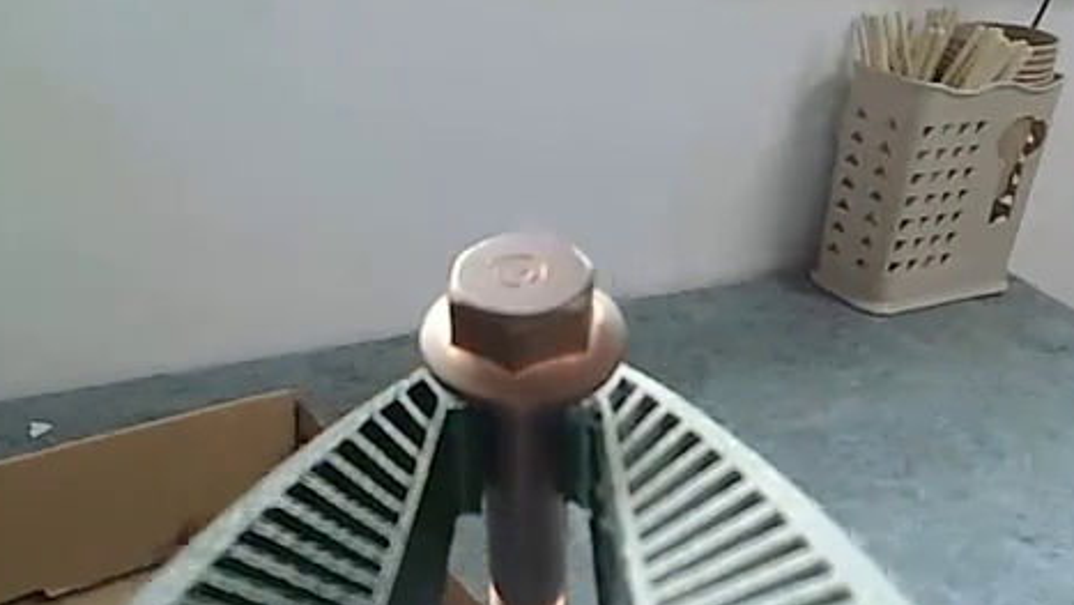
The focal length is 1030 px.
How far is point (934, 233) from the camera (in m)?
0.69
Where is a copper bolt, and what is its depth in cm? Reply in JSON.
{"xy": [523, 339], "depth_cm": 11.4}
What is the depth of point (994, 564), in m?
0.46
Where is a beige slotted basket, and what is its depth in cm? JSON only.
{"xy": [937, 162], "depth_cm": 66.3}
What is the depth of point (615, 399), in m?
0.12
